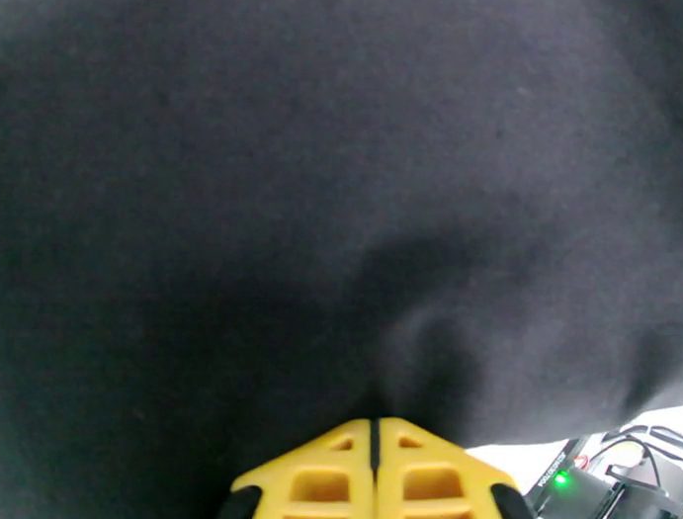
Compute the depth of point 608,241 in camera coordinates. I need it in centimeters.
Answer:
11.4 cm
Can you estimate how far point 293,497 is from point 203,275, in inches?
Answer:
1.7 in
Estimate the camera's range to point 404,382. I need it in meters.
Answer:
0.100 m
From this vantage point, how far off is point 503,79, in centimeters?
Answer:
8.6 cm
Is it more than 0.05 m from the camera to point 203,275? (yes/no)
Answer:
yes
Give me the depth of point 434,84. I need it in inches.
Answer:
3.2 in
